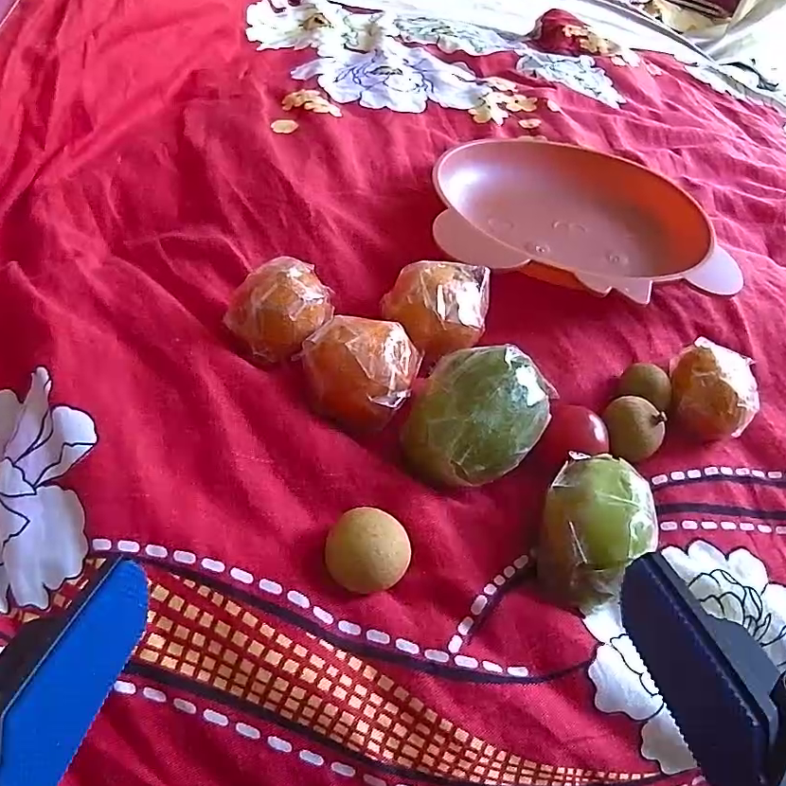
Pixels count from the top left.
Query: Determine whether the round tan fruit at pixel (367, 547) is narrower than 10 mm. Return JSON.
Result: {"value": false}
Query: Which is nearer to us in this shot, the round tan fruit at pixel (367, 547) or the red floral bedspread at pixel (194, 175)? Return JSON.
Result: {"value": "round tan fruit"}
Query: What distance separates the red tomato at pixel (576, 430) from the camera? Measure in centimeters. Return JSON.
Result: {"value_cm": 20.9}
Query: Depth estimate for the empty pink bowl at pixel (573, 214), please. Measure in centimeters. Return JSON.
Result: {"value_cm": 31.1}
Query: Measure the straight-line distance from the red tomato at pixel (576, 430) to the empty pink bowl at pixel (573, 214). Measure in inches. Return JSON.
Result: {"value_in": 6.3}
